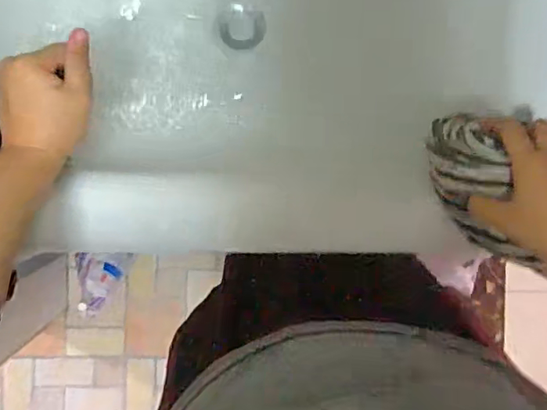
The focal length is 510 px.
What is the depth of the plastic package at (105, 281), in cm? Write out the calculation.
Edges: (90, 253), (90, 315)
Actual size ≈ 14.4 cm
Apparent size = 315 - 253 = 62 px
Depth = focal length · actual size / apparent size = 510 · 14.4 / 62 = 118.5 cm
